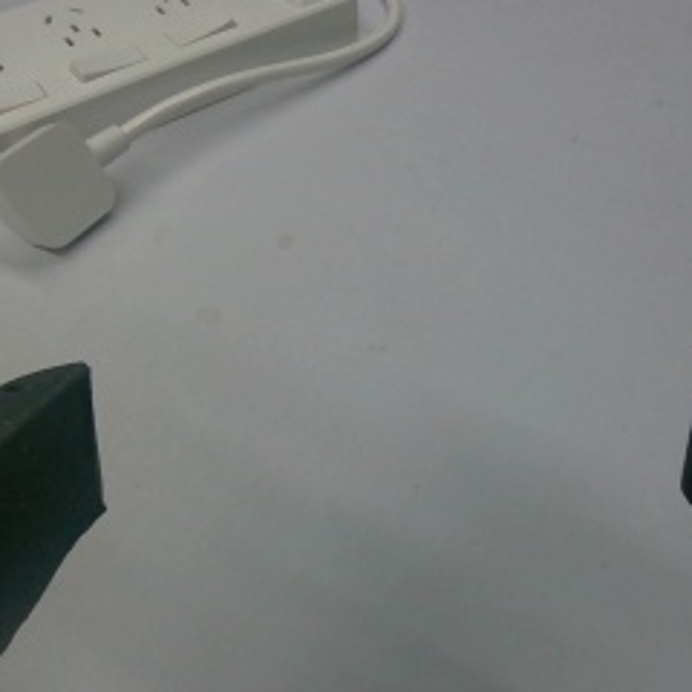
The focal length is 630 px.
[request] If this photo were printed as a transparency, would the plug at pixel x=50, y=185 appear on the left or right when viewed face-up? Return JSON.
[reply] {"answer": "left"}
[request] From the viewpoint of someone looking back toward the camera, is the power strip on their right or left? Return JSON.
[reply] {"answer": "right"}
